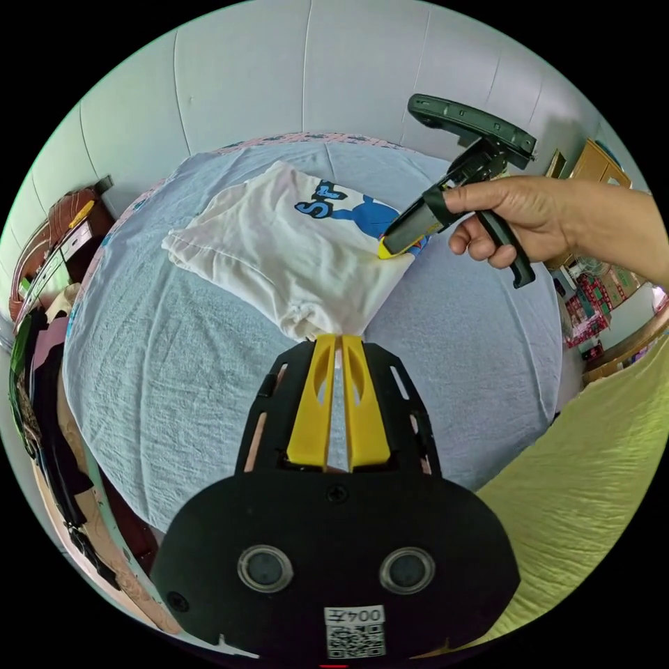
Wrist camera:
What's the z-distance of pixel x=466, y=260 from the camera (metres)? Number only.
0.293
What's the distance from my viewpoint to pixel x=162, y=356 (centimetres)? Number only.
18.6
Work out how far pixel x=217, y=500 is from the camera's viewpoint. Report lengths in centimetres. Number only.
4.0
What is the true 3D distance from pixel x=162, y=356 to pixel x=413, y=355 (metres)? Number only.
0.304
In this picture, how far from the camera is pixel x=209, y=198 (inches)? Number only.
12.4
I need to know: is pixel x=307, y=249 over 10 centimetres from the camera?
yep
